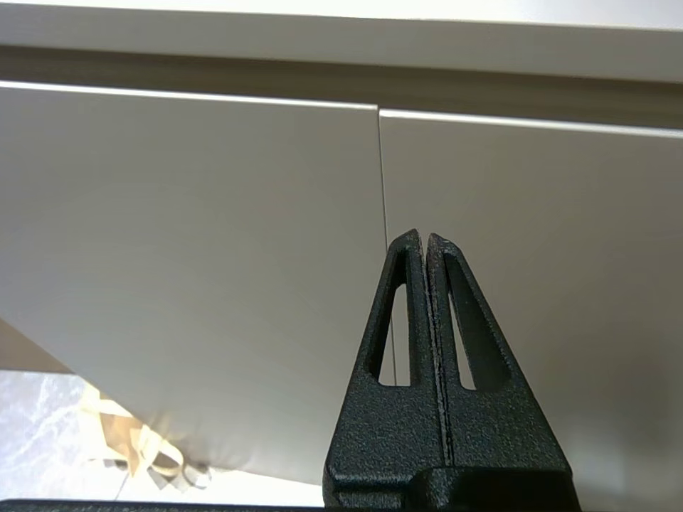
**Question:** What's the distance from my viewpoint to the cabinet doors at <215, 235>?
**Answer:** ~34.8cm

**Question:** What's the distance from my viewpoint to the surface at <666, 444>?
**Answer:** ~45.8cm

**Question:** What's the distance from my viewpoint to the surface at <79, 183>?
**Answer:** ~33.8cm

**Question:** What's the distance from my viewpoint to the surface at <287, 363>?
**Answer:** ~50.1cm

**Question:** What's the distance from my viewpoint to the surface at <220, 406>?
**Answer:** ~67.2cm

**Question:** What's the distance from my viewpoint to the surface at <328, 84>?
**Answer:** ~23.9cm

